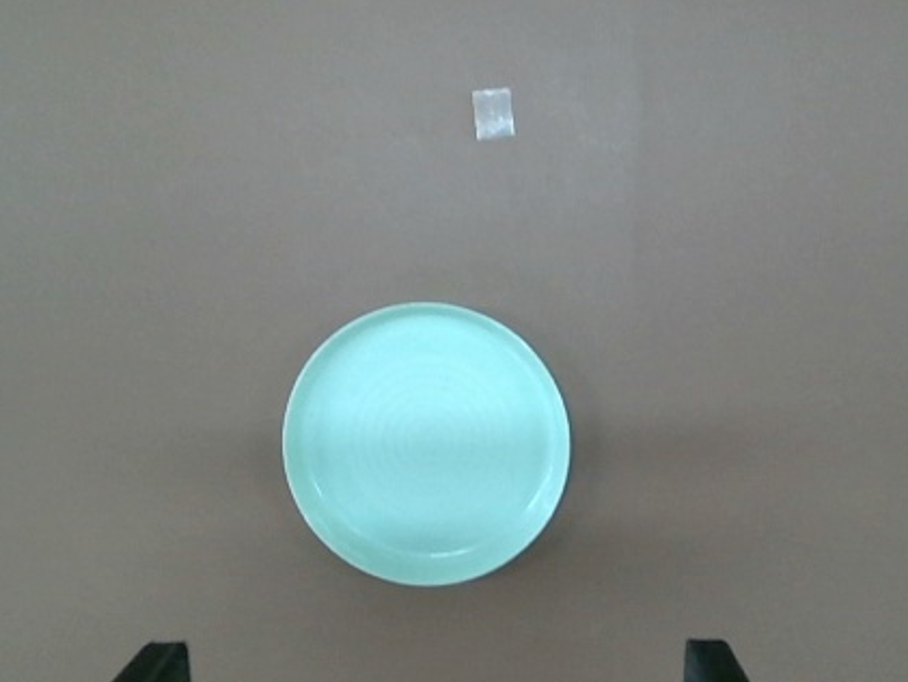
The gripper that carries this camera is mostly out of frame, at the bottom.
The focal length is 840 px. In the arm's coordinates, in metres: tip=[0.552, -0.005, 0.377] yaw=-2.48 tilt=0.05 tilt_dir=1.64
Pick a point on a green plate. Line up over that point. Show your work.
Green plate: at (425, 419)
Spot straight below the gripper: (492, 364)
Error right in the picture: about -0.045 m
Error up in the picture: about -0.036 m
Picture right, in the arm's axes = (cos(yaw), sin(yaw)) = (cos(-2.48), sin(-2.48)) = (-0.789, -0.614)
Picture up, in the arm's axes = (-sin(yaw), cos(yaw)) = (0.614, -0.789)
Move = error right * picture right + error up * picture up = -0.045 * (-0.789, -0.614) + (-0.036) * (0.614, -0.789) = (0.013, 0.056) m
Goal = tip + move = (0.552, -0.005) + (0.013, 0.056) = (0.565, 0.051) m
Distance to move = sqrt(0.013^2 + 0.056^2) = 0.057 m
Lined up to begin with (within 0.02 m)? 0.057 >= 0.02, so no
